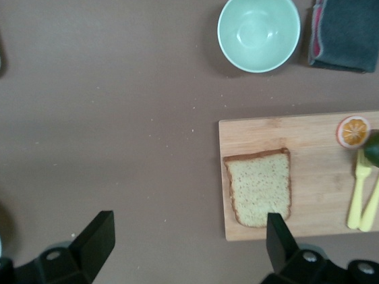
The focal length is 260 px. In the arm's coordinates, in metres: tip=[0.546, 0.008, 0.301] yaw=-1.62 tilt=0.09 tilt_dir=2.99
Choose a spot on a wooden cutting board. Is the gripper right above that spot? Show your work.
Wooden cutting board: pixel (317, 204)
Going straight down, the gripper lands at: (203, 122)
Offset right in the picture ≈ 0.209 m
Offset up in the picture ≈ -0.156 m
Picture right, in the arm's axes = (cos(yaw), sin(yaw)) = (cos(-1.62), sin(-1.62)) = (-0.049, -0.999)
Picture up, in the arm's axes = (-sin(yaw), cos(yaw)) = (0.999, -0.049)
Move = offset right × picture right + offset up × picture up = 0.209 × (-0.049, -0.999) + (-0.156) × (0.999, -0.049) = (-0.166, -0.201) m
Goal = tip + move = (0.546, 0.008) + (-0.166, -0.201) = (0.380, -0.193) m
Distance to move = √((-0.166)² + (-0.201)²) = 0.261 m
Lined up (within 0.02 m)? 0.261 ≥ 0.02, so no
